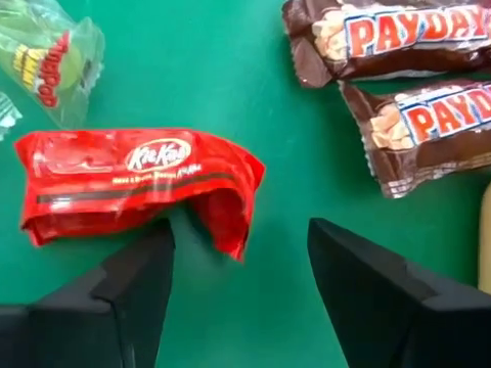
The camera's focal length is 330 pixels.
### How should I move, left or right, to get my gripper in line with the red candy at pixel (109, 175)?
From what I can see, left.

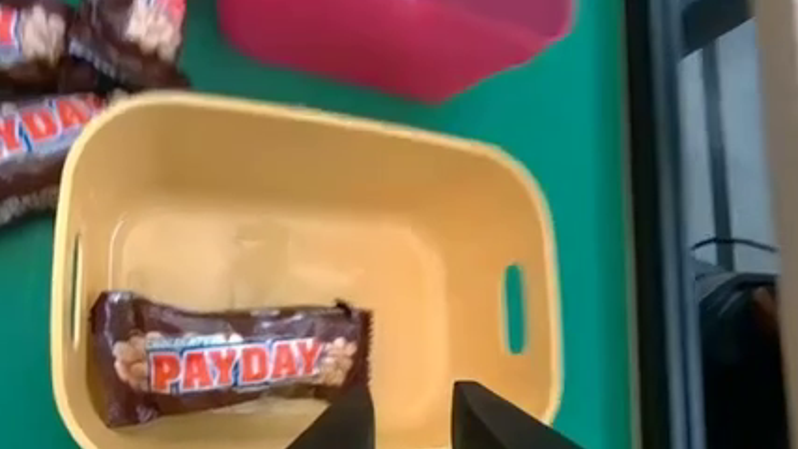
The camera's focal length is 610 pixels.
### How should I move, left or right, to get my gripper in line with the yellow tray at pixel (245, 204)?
From what I can see, left.

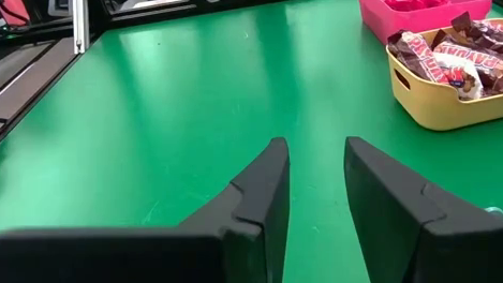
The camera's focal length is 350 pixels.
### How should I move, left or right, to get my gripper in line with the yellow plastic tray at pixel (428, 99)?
From what I can see, right.

